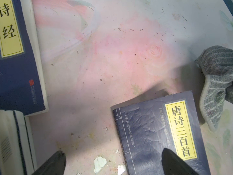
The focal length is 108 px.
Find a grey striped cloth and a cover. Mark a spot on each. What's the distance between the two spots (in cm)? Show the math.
Grey striped cloth: pixel (223, 87), depth ≈ 19.8 cm
Cover: pixel (149, 137), depth ≈ 16.8 cm
Difference across the image ≈ 16.3 cm
Depth difference = 19.8 - 16.8 = 3.0 cm
Straight-line distance = sqrt(difference across the image^2 + depth difference^2) = sqrt(16.3^2 + 3.0^2) = 16.6 cm
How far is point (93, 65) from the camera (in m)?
0.193
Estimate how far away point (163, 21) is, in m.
0.279
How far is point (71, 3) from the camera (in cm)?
21.3
